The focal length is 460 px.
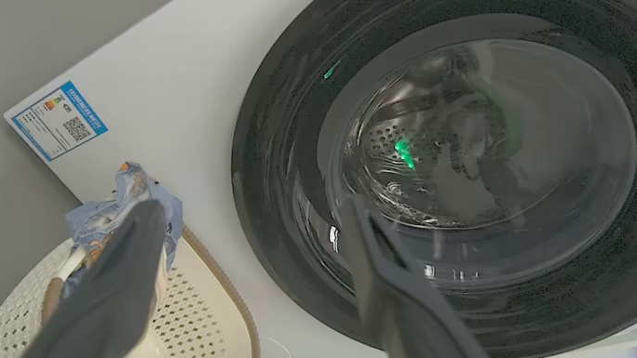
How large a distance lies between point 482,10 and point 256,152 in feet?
0.765

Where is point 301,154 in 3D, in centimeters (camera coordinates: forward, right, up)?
(45.6, -1.8, 2.3)

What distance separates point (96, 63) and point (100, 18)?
353 millimetres

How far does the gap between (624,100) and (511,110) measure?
0.092 metres

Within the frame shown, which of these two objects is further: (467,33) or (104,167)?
(104,167)

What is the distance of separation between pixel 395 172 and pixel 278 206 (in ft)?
0.478

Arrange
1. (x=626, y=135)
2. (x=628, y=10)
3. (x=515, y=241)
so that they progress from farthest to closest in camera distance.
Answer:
(x=515, y=241), (x=626, y=135), (x=628, y=10)

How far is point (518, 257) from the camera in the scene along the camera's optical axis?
568mm

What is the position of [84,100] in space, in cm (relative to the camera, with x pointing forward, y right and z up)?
(45.4, -24.5, 8.0)

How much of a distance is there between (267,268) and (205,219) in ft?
0.300

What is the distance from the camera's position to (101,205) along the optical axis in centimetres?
36.9

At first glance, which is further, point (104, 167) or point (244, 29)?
point (104, 167)

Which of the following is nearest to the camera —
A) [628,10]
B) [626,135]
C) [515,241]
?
[628,10]

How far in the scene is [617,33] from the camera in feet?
1.267

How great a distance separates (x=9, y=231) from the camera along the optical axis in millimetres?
471

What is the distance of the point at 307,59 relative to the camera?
38.9 centimetres

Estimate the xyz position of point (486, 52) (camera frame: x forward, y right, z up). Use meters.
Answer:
(0.436, 0.154, 0.117)

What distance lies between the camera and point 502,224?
22.32 inches

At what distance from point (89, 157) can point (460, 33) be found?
404 mm

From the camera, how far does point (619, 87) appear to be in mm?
429

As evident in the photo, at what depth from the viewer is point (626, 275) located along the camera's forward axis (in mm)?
514

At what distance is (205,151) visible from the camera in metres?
0.480
